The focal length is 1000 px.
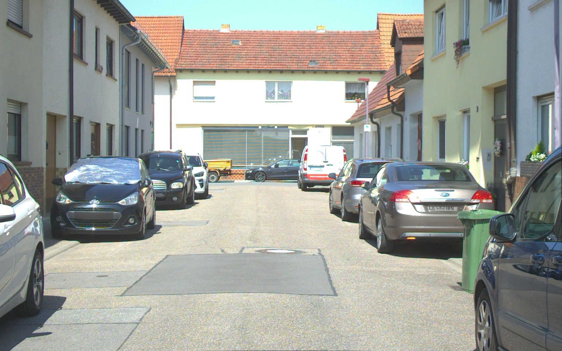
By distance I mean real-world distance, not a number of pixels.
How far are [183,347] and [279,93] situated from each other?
183 ft

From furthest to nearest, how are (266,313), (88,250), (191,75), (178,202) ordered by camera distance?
(191,75)
(178,202)
(88,250)
(266,313)

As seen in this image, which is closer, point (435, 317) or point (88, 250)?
point (435, 317)

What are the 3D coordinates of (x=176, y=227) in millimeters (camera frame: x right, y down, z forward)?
(-2140, 1136, 20815)

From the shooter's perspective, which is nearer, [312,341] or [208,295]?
[312,341]

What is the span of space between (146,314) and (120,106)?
81.5 ft

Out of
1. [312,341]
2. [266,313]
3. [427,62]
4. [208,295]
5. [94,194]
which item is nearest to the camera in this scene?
[312,341]

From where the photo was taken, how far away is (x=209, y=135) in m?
59.4

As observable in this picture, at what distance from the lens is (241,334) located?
8364mm

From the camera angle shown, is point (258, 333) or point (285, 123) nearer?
point (258, 333)

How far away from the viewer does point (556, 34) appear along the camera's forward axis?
648 inches

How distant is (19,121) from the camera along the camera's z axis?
2188 cm

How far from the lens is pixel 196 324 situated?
896 cm

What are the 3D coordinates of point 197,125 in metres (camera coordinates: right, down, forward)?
(-4.83, -2.76, 59.36)

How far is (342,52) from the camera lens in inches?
2396

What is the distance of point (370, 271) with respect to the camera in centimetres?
1314

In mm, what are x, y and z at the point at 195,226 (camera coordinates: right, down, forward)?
(-1727, 1132, 20809)

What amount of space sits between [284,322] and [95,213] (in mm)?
9140

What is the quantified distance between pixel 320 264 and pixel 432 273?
59.6 inches

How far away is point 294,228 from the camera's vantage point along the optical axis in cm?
2000

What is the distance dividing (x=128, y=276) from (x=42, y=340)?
4383 mm

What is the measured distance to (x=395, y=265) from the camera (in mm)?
13917

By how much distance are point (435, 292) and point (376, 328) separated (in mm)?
2580
